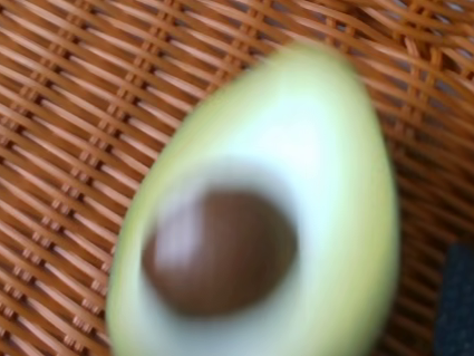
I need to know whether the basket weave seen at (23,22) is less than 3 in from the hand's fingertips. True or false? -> false
